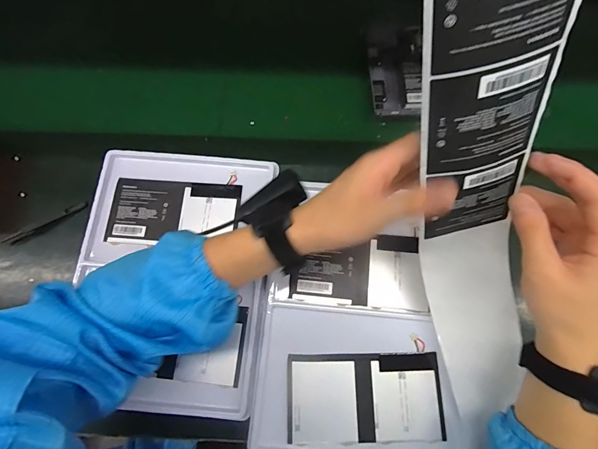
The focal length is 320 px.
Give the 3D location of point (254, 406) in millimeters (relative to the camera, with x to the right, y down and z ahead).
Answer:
(-51, 208, 369)

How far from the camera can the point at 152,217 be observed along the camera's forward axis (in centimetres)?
43.6

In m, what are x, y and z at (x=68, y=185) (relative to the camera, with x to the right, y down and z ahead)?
(-0.321, -0.055, 0.449)

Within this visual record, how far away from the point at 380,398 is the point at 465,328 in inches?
4.88

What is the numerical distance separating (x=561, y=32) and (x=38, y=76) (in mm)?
1177

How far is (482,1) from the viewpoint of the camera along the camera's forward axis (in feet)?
0.546

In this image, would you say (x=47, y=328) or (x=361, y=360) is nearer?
(x=47, y=328)

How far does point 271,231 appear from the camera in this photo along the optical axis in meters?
0.264

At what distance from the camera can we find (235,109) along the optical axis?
48.3 cm

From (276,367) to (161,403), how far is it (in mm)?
140

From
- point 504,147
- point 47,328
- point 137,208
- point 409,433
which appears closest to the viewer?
point 504,147

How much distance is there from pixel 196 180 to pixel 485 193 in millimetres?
353

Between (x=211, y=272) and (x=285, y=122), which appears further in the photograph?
(x=285, y=122)

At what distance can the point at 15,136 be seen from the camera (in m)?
0.468

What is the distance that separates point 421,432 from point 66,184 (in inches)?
21.88

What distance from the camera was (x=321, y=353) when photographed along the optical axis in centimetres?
38.0

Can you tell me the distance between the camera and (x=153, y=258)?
0.875ft

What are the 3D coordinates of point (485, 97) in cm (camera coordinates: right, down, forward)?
(12.2, -8.3, 20.6)

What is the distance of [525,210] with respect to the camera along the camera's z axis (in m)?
0.245

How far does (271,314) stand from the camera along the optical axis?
38.7cm

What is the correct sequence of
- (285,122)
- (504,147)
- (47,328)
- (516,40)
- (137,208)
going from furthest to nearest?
(285,122) → (137,208) → (47,328) → (504,147) → (516,40)

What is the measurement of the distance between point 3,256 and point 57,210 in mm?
93

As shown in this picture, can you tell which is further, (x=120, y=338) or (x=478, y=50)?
(x=120, y=338)
